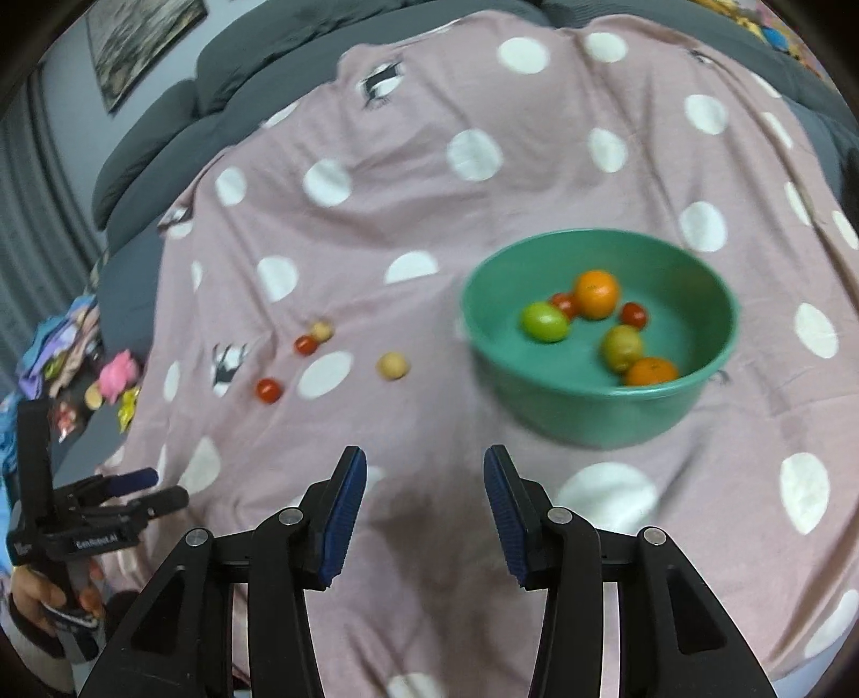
gripper aperture needed for the green fruit at column 541, row 321? No need to be exact.
about 4 cm
What depth does the camera see the green fruit at column 541, row 321 at? No need to be exact.
about 27 cm
